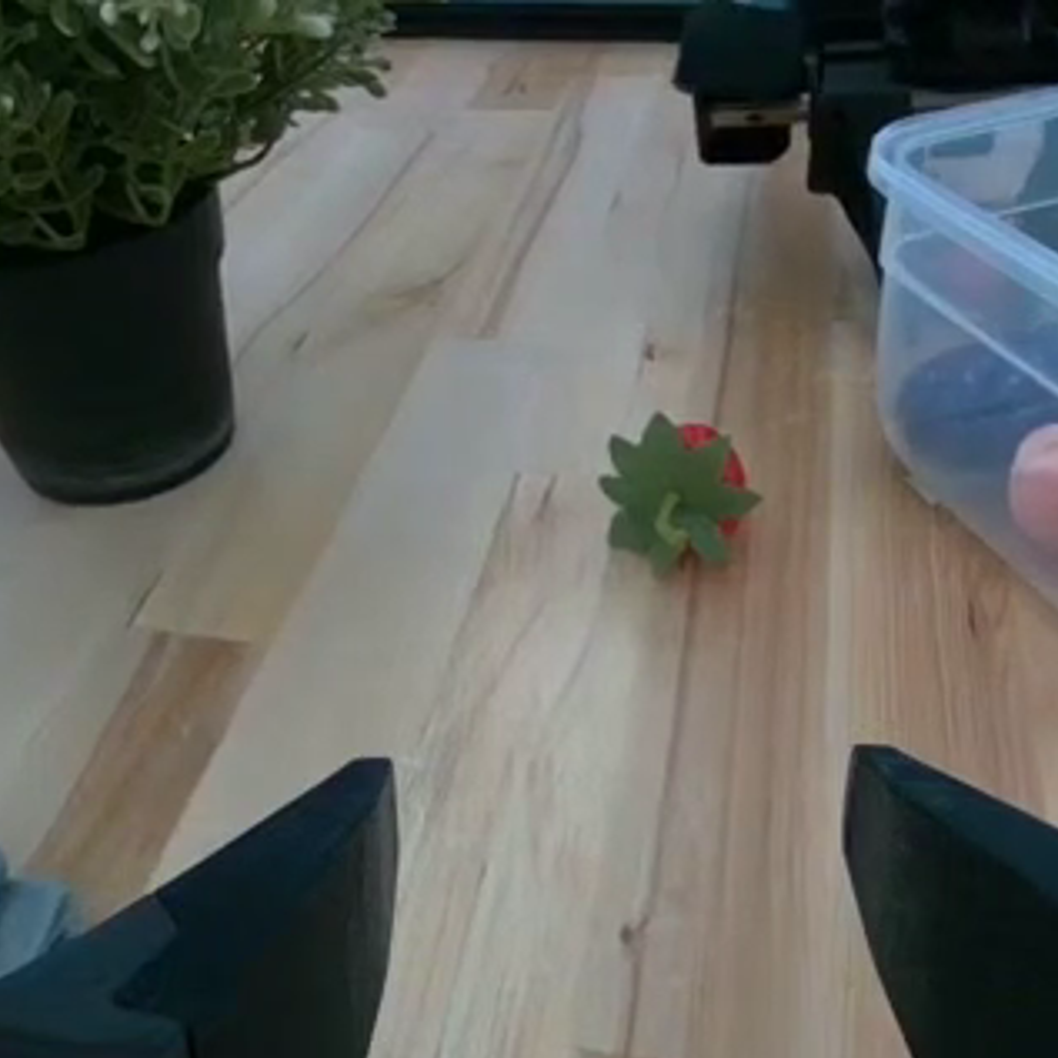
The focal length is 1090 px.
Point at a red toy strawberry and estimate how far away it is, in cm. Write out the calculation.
Pixel: (679, 485)
Edge pixels: (641, 551), (707, 428)
Apparent span = √((707 - 641)² + (551 - 428)²) = 140 px
Real span ≈ 3.4 cm
Distance from the camera = focal length · real span / apparent span = 1090 · 3.4 / 140 = 26.5 cm
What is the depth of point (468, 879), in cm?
21.3
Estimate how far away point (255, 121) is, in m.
0.229
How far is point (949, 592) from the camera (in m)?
0.266
